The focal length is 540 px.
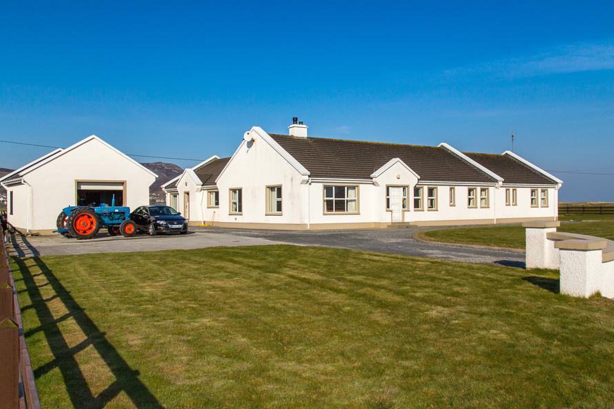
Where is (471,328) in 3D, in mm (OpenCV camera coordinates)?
(2262, 1702, 7357)

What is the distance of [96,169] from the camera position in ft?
96.0

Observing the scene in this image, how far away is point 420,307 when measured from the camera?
8543 millimetres

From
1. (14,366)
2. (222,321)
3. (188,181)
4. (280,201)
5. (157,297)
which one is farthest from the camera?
(188,181)

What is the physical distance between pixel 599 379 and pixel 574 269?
143 inches

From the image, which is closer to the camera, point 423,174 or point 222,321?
point 222,321

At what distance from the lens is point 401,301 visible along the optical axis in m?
9.00

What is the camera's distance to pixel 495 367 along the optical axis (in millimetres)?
5919

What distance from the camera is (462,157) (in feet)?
139

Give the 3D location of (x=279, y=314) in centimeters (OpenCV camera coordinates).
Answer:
(-42, 170, 830)

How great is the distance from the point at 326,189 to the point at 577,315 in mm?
24535

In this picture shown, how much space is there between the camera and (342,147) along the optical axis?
3674cm

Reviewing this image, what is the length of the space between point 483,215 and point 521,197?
5.19 m

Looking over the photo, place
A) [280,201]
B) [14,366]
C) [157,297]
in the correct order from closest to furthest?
[14,366]
[157,297]
[280,201]

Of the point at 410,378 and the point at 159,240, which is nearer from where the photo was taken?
the point at 410,378

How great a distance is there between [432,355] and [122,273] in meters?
8.45

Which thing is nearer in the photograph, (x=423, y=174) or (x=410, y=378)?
(x=410, y=378)

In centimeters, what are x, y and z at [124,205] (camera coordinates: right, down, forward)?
(-1017, 4, 2993)

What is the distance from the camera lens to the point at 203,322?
7874mm

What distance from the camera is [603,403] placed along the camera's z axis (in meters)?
5.05

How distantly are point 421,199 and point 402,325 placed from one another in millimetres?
29328

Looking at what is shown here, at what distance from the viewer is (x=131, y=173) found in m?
30.0

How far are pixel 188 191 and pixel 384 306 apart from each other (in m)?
37.0
